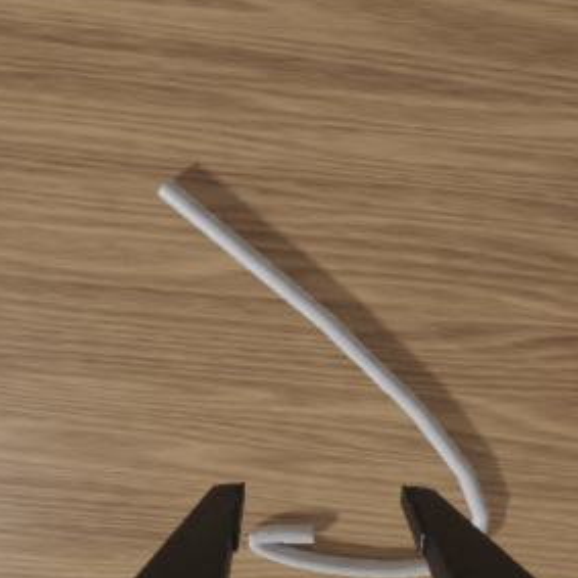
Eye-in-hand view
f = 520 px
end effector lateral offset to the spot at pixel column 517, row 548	right: 8.1 cm
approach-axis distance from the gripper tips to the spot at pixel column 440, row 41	7.2 cm
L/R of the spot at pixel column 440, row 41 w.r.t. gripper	right
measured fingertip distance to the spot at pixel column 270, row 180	9.9 cm
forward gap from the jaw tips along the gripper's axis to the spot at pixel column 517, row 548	6.4 cm
